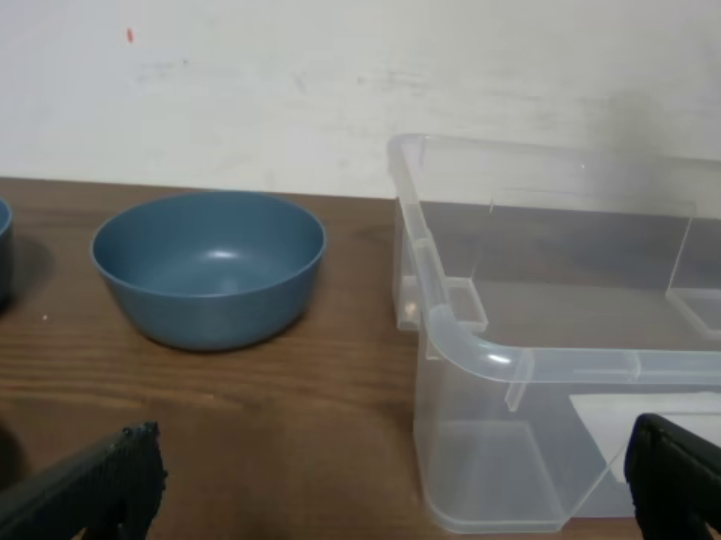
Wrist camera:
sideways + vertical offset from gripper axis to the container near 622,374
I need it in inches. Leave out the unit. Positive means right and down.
(3.4, 1.5)
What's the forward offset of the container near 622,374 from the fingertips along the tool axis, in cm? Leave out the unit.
7.1
